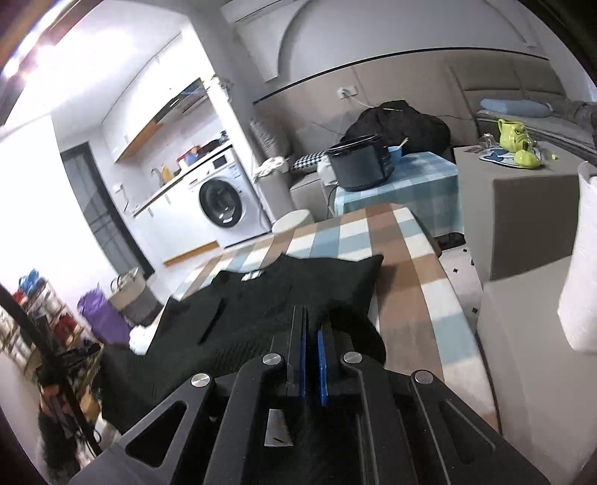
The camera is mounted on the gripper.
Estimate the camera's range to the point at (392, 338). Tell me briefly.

Close to 0.25 m.

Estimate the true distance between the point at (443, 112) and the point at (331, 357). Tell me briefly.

~2.92 m

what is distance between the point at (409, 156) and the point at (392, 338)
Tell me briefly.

1.47 m

